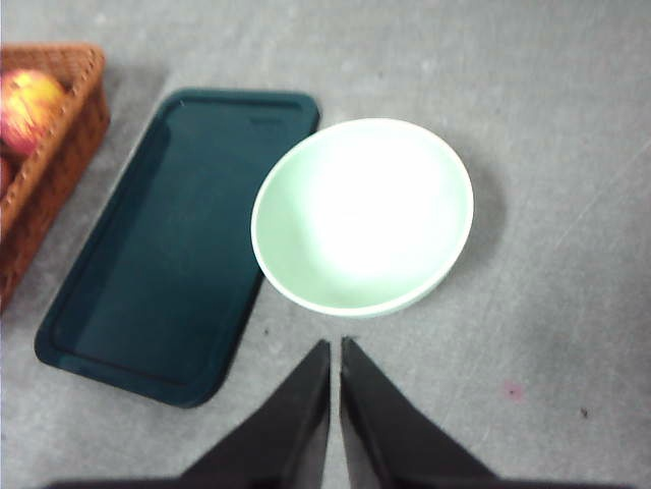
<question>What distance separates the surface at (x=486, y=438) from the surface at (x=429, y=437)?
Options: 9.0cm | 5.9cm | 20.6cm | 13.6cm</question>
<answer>20.6cm</answer>
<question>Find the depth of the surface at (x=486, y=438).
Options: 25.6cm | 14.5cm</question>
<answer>25.6cm</answer>
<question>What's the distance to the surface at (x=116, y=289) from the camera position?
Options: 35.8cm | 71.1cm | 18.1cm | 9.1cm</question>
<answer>35.8cm</answer>
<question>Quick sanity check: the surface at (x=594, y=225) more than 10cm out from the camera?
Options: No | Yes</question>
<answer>Yes</answer>
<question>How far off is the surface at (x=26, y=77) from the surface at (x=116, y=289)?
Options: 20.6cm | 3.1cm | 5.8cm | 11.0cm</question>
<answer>20.6cm</answer>
